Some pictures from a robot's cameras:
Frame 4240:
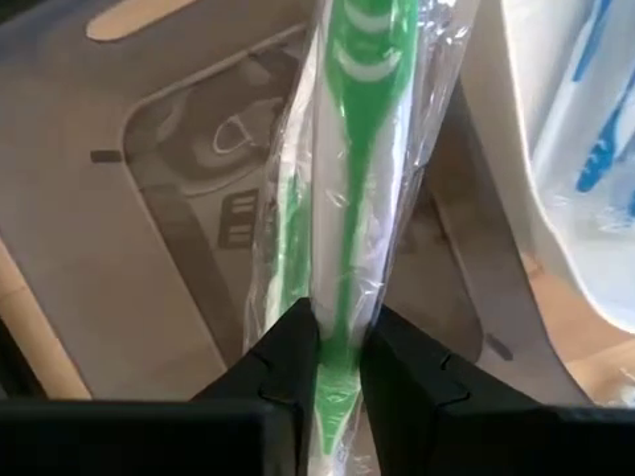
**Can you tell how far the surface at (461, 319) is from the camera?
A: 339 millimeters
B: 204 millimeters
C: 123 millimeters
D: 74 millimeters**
B

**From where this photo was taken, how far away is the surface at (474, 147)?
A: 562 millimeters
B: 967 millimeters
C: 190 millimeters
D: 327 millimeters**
C

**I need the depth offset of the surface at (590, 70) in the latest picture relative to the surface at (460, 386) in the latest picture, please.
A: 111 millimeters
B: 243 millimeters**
A

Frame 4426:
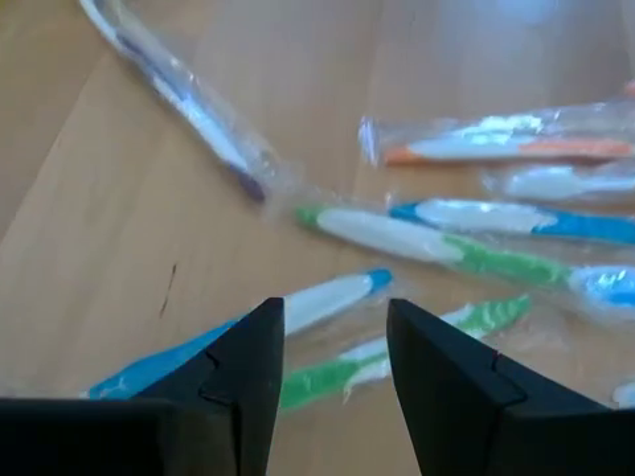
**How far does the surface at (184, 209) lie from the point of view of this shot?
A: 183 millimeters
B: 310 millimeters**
A

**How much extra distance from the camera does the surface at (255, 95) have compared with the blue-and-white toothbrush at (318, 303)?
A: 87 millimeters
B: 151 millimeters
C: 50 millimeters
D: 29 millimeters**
C

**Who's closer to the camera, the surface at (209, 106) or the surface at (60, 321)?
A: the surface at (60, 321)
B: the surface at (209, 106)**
A

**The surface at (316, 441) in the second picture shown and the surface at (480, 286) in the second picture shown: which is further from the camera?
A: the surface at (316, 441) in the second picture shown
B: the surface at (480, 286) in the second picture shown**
B

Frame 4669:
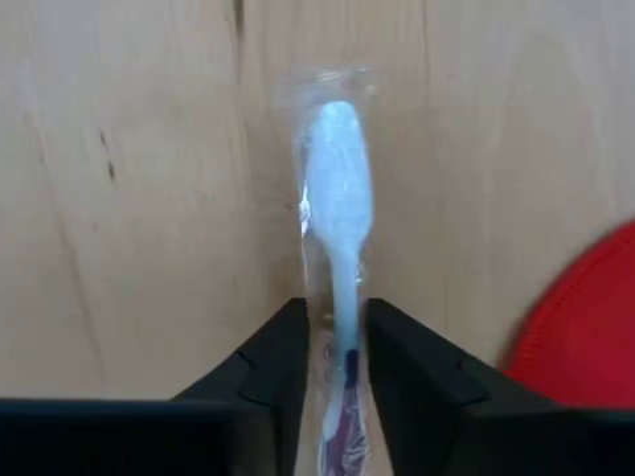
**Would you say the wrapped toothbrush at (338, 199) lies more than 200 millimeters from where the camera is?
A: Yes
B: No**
B

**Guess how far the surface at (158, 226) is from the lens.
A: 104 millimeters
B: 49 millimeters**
A

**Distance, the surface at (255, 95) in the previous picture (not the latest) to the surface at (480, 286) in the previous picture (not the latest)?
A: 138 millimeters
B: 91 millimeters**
A

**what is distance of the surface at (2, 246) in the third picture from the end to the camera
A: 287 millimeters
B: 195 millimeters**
B

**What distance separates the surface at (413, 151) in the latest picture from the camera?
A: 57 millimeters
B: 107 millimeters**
B

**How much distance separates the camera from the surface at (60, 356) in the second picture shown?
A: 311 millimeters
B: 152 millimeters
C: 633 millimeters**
B

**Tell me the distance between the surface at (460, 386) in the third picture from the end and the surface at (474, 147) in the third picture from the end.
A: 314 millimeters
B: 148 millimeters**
B

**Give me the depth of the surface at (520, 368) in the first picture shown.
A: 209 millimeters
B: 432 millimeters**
A

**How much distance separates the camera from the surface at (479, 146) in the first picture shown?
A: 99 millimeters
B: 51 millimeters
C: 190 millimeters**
C

